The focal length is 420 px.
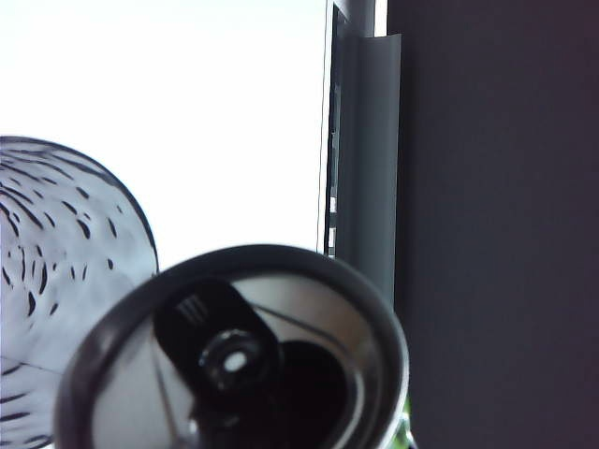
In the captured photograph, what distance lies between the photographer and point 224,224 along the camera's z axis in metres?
0.314

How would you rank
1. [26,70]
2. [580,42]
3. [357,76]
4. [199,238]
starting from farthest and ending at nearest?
[357,76], [580,42], [199,238], [26,70]

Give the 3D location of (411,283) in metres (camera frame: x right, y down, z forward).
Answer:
(0.133, 0.075, 0.530)

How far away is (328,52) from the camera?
18.80 inches

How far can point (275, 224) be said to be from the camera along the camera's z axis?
1.240 feet

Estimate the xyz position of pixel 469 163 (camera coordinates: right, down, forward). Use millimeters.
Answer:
(194, -71, 505)

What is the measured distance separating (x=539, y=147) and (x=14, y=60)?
0.475 meters

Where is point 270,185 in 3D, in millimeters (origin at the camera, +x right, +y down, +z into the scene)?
(-30, -33, 370)

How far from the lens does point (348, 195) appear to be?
53.3cm

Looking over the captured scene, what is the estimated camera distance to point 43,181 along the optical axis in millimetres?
131

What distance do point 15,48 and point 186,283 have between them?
178mm

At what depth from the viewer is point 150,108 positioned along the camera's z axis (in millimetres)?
251

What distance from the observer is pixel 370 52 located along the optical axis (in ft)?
1.819

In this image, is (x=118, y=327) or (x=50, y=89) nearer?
(x=118, y=327)

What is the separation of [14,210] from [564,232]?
1.575 feet

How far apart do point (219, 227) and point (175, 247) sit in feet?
0.151

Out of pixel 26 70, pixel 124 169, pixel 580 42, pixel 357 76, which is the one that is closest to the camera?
pixel 26 70

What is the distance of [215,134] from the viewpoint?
0.305m

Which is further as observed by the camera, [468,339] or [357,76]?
[357,76]

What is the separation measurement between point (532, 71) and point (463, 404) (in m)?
0.382

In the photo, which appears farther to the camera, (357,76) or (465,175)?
(357,76)

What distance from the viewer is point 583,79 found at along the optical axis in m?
0.448

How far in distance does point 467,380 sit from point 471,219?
18.4cm
